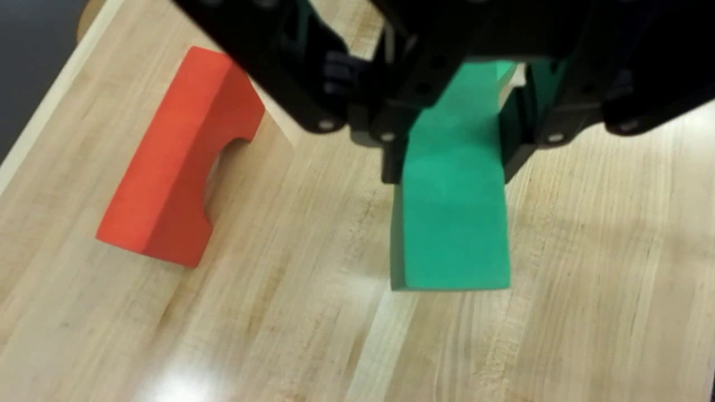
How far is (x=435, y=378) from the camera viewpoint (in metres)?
0.24

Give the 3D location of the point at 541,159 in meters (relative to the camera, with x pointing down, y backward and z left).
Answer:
(-0.028, -0.260, -0.115)

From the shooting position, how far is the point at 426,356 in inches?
9.64

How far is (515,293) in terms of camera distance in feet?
0.81

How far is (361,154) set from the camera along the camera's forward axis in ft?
0.90

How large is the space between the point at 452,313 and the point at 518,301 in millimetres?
40

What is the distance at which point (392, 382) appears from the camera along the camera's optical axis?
0.801ft

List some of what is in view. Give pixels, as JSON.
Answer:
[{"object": "green arch", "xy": [457, 239]}]

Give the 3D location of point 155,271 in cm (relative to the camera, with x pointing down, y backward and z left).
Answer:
(4.7, -28.2, 14.0)

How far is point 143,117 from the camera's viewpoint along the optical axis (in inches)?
12.14

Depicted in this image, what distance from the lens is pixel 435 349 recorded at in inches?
9.65

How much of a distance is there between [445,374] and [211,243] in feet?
0.57

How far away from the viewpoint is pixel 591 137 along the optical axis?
0.849 feet
